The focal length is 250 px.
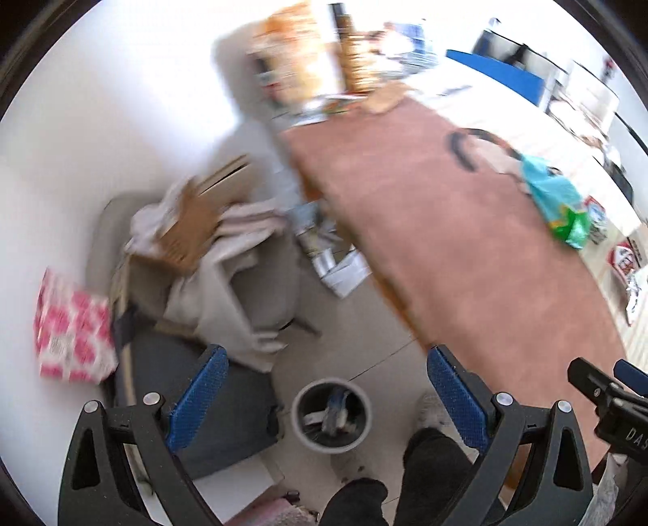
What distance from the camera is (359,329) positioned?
989 millimetres

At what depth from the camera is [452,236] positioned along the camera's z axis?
0.993ft

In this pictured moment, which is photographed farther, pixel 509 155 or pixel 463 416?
pixel 509 155

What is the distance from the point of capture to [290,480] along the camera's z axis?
78.6 cm

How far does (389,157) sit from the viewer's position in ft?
1.228

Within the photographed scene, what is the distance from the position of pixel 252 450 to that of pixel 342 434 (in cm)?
30.5

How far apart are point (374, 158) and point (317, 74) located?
254 millimetres

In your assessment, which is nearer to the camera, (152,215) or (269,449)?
(152,215)

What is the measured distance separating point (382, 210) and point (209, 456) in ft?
2.308

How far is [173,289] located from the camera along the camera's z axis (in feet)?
2.011

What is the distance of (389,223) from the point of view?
329 millimetres

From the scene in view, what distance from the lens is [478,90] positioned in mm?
419

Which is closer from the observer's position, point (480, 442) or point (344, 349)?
point (480, 442)

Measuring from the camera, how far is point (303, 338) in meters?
1.023

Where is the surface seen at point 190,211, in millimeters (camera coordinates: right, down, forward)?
(-335, -158, 547)

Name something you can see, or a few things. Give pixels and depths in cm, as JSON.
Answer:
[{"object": "grey chair", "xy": [267, 283], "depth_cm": 66.0}, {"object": "pink-topped table", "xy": [466, 250], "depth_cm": 29.1}]

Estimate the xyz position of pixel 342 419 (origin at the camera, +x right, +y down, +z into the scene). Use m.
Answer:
(0.056, 0.476, 0.715)

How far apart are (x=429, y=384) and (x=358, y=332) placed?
0.362 meters
